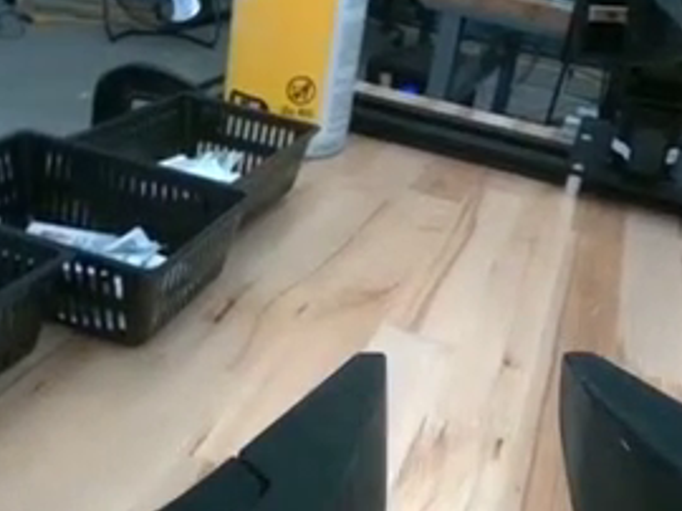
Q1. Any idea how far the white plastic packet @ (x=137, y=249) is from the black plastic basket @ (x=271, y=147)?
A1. roughly 18.0 centimetres

